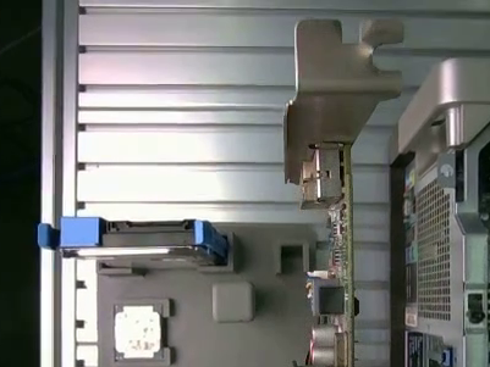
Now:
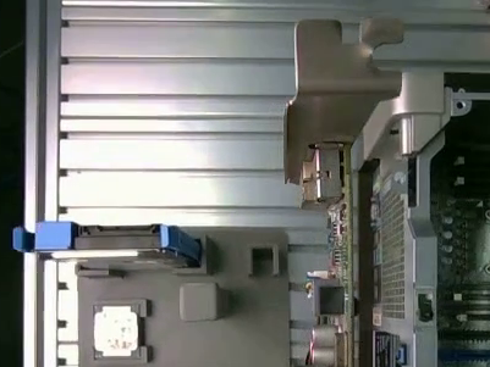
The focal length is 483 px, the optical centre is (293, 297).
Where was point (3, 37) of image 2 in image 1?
[8, 30]
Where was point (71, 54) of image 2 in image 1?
[89, 42]
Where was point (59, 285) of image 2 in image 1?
[77, 284]
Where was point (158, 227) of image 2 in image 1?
[191, 223]
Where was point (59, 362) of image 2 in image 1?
[77, 364]
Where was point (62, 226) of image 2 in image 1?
[89, 221]
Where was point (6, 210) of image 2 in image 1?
[13, 206]
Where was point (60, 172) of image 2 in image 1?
[78, 166]
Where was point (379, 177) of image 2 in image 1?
[414, 171]
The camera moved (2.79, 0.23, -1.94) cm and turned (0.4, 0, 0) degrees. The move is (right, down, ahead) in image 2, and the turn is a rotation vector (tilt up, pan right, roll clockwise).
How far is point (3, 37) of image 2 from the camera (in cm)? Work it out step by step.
Match in image 1: (8, 30)
Lens distortion: too large to triangulate
Depth by eye ≈ 133.3 cm
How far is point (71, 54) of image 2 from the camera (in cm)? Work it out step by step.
Match in image 1: (89, 42)
Lens distortion: small
Corrected for the turn = (89, 42) rotated by (-0.4, 0, 0) degrees = (90, 46)
Disparity in x = 90 - 71 = 19 px
Pixels from centre = 90 - 293 = -203 px
Depth = (focal length × move right - pixels from centre × move ahead) / disparity = (483 × 2.79 - (-203) × (-1.94)) / 19 = (1347.57 - 393.82) / 19 = 953.75 / 19 = 50.2 cm
